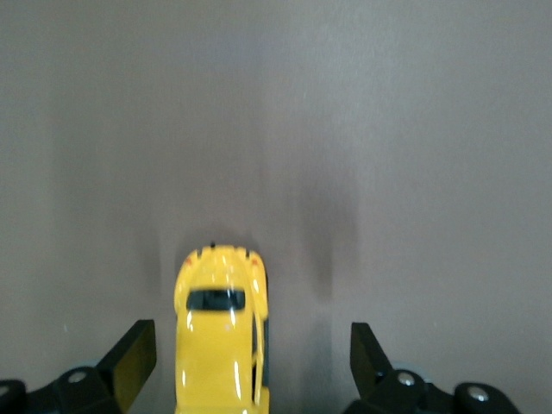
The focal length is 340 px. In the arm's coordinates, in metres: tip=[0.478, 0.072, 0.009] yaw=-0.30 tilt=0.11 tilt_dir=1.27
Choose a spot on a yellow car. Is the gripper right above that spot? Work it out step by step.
Yellow car: pixel (221, 297)
Where the gripper would land: (256, 329)
Error right in the image ~ -0.014 m
Error up in the image ~ 0.021 m
Image right, in the arm's axes = (cos(yaw), sin(yaw)) = (cos(-0.30), sin(-0.30)) = (0.955, -0.296)
Image up, in the arm's axes = (-sin(yaw), cos(yaw)) = (0.296, 0.955)
Move = error right * image right + error up * image up = -0.014 * (0.955, -0.296) + 0.021 * (0.296, 0.955) = (-0.007, 0.024) m
Goal = tip + move = (0.478, 0.072) + (-0.007, 0.024) = (0.471, 0.096) m
Distance to move = sqrt((-0.007)**2 + 0.024**2) = 0.025 m
Lined up (within 0.02 m)? 0.025 >= 0.02, so no
